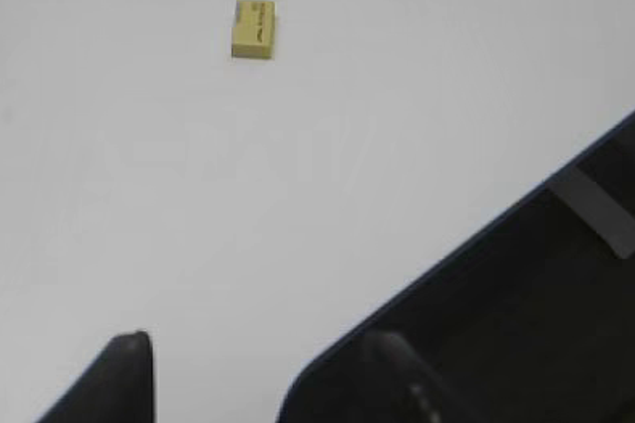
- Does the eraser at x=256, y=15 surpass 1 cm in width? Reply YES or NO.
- YES.
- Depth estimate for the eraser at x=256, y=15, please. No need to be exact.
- 42 cm.
